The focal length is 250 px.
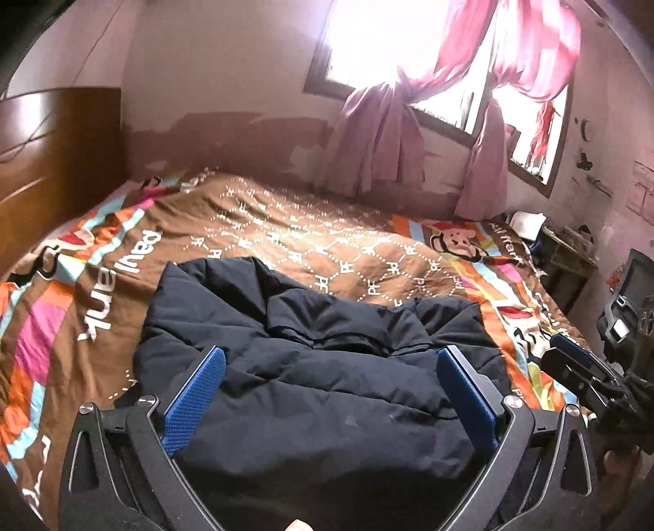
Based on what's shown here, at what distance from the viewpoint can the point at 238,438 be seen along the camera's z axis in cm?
15.0

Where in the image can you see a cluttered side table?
(563, 244)

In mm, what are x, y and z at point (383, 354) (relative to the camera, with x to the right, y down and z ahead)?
(78, 112, 338)

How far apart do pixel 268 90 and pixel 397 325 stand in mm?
1013

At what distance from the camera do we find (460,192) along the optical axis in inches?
45.50

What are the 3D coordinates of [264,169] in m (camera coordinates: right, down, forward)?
(-0.276, -0.462, 1.001)

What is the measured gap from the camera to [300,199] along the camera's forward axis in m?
0.901

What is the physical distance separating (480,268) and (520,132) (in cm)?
100.2

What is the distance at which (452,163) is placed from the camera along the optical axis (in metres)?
1.074

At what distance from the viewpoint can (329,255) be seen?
0.527 m

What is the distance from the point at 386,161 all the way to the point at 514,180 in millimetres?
921

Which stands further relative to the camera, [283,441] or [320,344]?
[320,344]

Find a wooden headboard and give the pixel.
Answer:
[61,163]

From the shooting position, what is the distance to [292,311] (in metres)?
0.327

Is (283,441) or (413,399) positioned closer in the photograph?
(283,441)

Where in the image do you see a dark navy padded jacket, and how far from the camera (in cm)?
(310, 367), 23.4 cm

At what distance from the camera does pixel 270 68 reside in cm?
75.5

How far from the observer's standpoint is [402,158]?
0.984m

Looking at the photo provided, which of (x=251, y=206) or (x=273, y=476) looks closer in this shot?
(x=273, y=476)

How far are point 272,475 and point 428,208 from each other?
1.276 m
